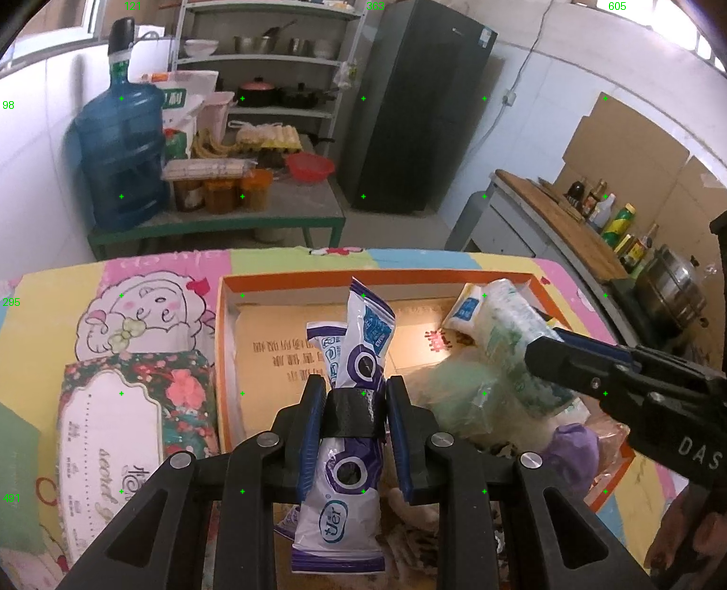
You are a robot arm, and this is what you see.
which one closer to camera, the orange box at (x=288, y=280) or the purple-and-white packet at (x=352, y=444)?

The purple-and-white packet.

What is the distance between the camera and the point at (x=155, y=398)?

8.7 cm.

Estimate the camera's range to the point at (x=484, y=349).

14.3 cm.

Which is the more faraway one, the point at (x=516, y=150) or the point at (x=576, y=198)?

The point at (x=516, y=150).

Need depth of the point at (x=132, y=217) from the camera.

61.0 cm.

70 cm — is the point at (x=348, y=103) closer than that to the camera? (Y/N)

N.

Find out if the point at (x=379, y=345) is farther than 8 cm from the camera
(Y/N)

Y.

